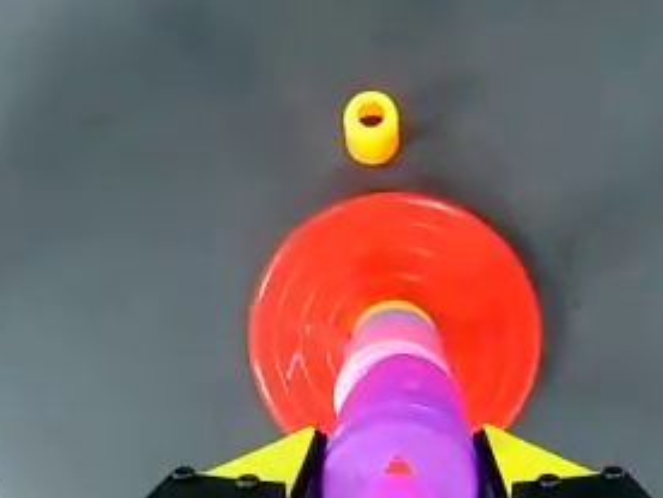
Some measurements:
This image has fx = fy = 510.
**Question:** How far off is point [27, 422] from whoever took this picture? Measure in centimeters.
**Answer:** Approximately 33.4 centimeters.

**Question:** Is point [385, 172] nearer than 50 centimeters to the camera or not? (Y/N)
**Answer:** Y

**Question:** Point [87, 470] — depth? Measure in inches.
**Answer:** Maybe 12.8 inches.

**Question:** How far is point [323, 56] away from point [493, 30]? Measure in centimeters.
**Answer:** 11.2 centimeters

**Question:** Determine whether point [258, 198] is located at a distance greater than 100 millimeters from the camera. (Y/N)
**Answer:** Y

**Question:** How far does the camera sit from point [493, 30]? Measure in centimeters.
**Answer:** Roughly 29.7 centimeters from the viewpoint.

